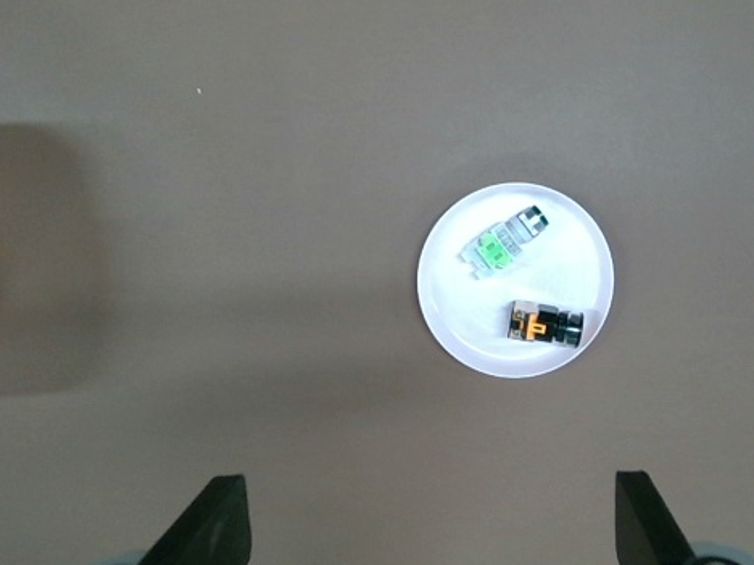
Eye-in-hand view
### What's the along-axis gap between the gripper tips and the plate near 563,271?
The fingertips would come level with the plate near 563,271 after a forward move of 0.434 meters.

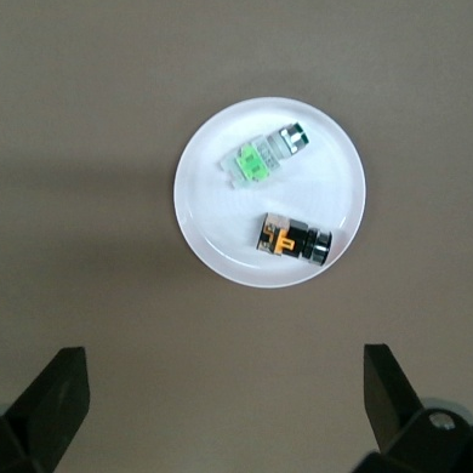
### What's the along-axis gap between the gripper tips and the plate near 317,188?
The fingertips would come level with the plate after a forward move of 0.304 meters.

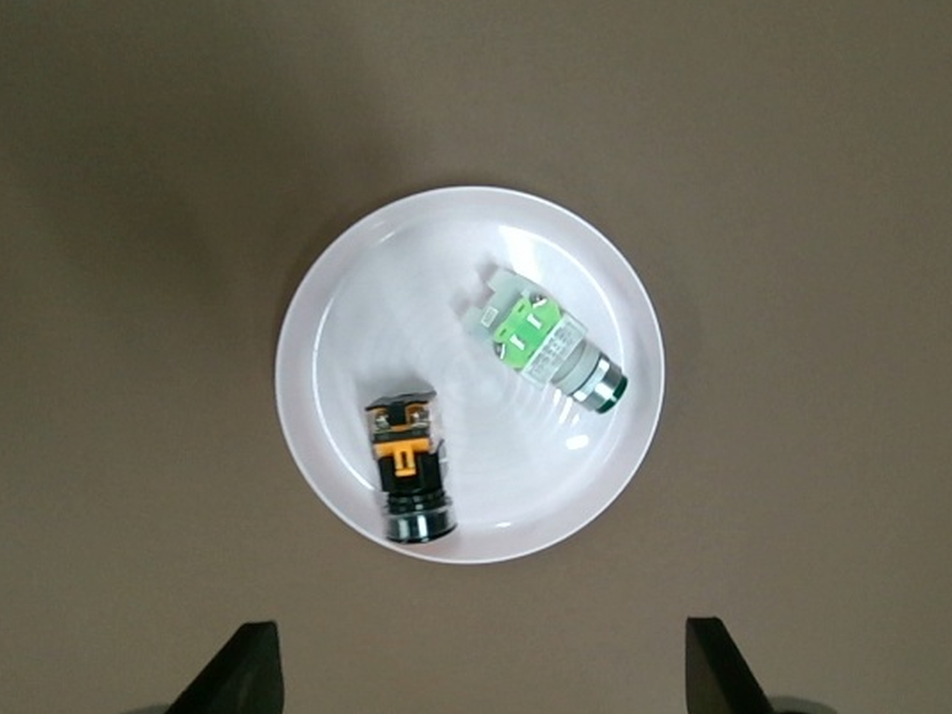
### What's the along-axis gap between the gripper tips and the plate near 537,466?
The fingertips would come level with the plate after a forward move of 0.191 meters.

